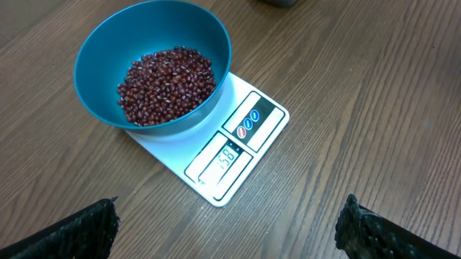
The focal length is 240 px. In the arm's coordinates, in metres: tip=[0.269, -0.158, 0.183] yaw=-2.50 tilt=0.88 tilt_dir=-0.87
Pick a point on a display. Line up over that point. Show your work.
Display: at (225, 156)
Where the gripper would land: (242, 226)
Error right in the image ≈ -0.019 m
Error up in the image ≈ 0.078 m
Image right, in the arm's axes = (cos(yaw), sin(yaw)) = (cos(-2.50), sin(-2.50)) = (-0.801, -0.598)
Image up, in the arm's axes = (-sin(yaw), cos(yaw)) = (0.598, -0.801)
Move = error right × image right + error up × image up = -0.019 × (-0.801, -0.598) + 0.078 × (0.598, -0.801) = (0.062, -0.051) m
New position = tip + move = (0.269, -0.158) + (0.062, -0.051) = (0.331, -0.209) m
Distance to move = √(0.062² + (-0.051)²) = 0.080 m
Lined up before moving (within 0.02 m)? 0.080 ≥ 0.02, so no
